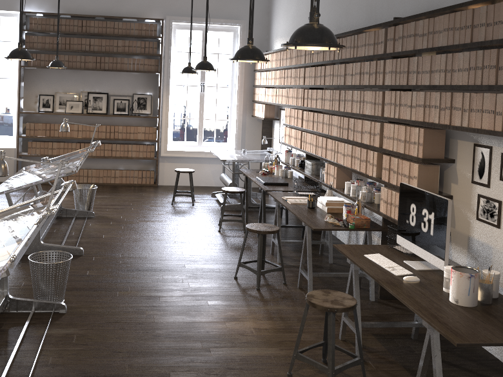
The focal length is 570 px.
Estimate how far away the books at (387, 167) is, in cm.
492.1
